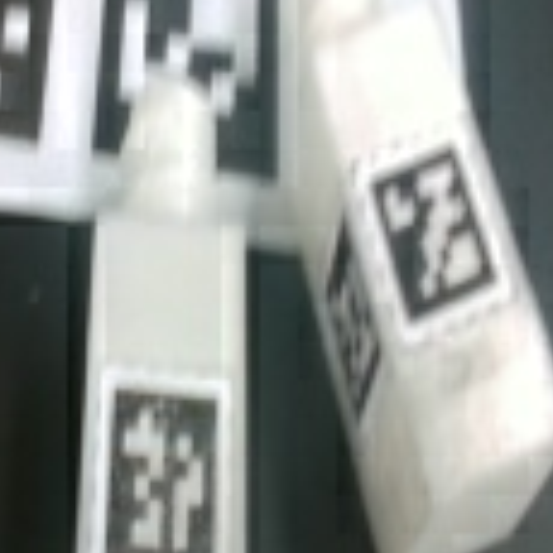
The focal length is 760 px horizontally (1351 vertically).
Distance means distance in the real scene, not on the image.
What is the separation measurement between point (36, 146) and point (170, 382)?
0.069m

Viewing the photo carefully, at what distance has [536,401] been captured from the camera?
15.3 cm

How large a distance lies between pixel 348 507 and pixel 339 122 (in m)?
0.048

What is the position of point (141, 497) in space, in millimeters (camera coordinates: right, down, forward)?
(-24, 23, 135)

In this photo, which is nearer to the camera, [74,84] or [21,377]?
[21,377]

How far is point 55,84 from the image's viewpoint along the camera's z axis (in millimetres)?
197

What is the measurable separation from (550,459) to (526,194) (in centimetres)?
6.2

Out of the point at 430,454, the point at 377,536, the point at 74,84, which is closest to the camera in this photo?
the point at 430,454

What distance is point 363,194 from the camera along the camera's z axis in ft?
0.535

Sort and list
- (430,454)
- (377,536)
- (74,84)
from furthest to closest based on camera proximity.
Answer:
(74,84) > (377,536) > (430,454)

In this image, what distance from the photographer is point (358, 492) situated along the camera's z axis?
174mm

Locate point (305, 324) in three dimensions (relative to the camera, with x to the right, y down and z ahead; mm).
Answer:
(7, 7, 186)

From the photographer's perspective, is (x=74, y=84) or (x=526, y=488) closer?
(x=526, y=488)

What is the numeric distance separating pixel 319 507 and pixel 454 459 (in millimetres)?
36

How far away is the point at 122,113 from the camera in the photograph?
19.7cm

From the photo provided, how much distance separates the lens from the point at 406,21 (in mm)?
178

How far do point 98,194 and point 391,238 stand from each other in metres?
0.074

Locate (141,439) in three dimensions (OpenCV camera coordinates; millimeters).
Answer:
(-25, 17, 139)

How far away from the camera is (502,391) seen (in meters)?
0.153

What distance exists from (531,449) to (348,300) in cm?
4.1

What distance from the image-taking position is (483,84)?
21.8 cm

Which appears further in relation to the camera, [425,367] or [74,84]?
[74,84]

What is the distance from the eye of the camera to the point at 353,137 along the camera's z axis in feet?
0.549
